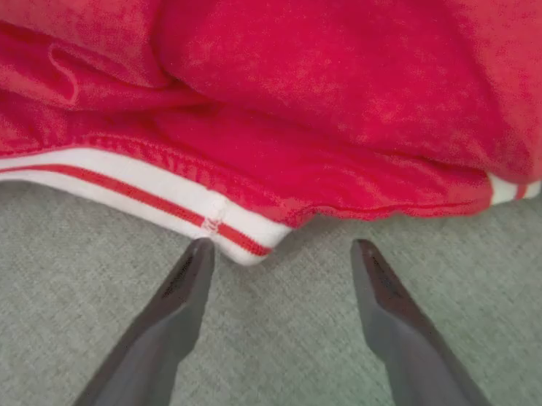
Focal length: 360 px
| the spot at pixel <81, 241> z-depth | 128 mm. |
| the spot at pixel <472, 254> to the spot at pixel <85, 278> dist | 134 mm. |
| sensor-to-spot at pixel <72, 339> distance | 121 mm. |
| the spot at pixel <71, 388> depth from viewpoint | 115 mm. |
